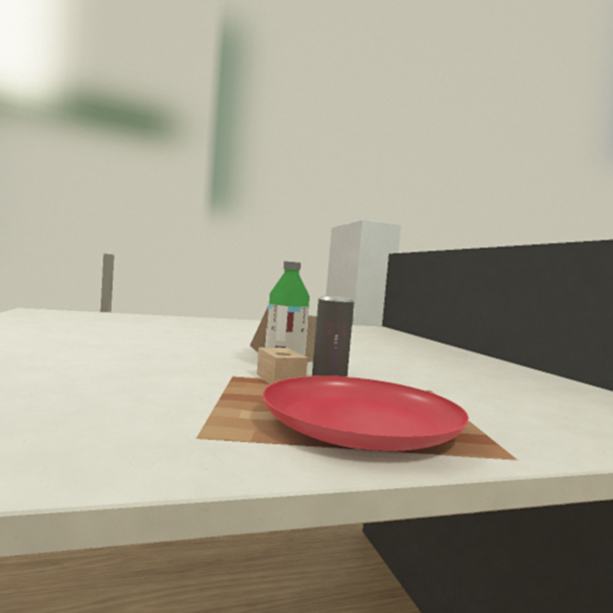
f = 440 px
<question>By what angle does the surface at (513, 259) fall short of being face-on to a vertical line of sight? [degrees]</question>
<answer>90 degrees</answer>
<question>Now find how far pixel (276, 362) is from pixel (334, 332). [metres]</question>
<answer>0.093 m</answer>
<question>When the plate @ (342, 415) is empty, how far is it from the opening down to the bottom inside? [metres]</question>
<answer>0.022 m</answer>
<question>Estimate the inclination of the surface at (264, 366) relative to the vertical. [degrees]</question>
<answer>0 degrees</answer>
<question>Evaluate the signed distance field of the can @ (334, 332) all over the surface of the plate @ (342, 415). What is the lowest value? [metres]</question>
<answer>0.020 m</answer>
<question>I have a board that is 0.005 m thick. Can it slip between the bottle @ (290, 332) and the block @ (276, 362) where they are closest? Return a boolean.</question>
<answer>true</answer>
